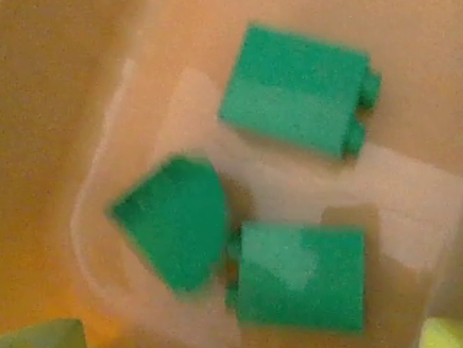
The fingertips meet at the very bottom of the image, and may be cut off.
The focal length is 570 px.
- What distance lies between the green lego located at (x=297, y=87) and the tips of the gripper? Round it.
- 4 inches
